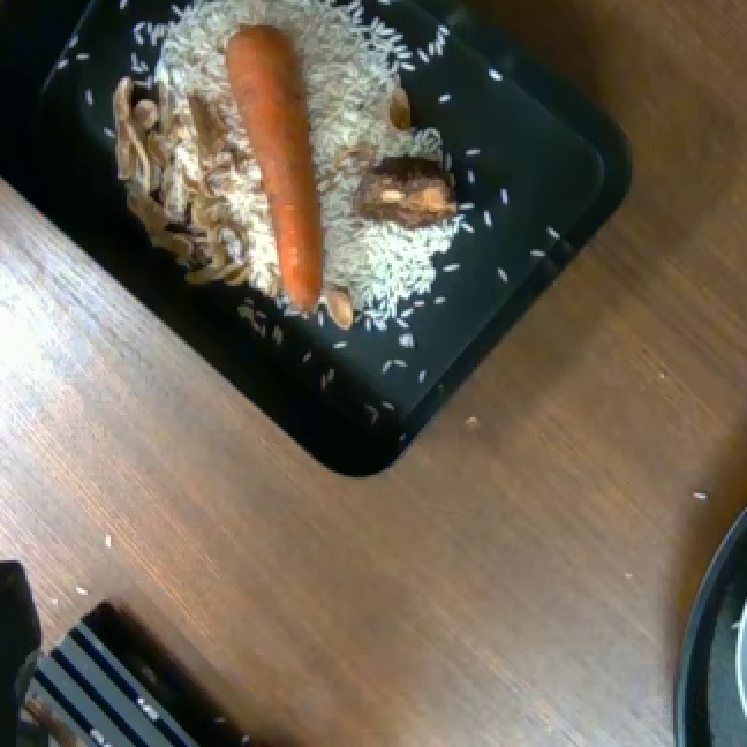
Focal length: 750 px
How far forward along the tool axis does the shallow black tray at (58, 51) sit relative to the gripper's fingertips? approx. 32.5 cm
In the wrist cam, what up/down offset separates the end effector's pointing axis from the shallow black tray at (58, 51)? 3.5 cm up
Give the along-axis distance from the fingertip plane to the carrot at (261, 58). approx. 26.6 cm
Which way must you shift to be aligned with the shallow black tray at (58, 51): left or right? left
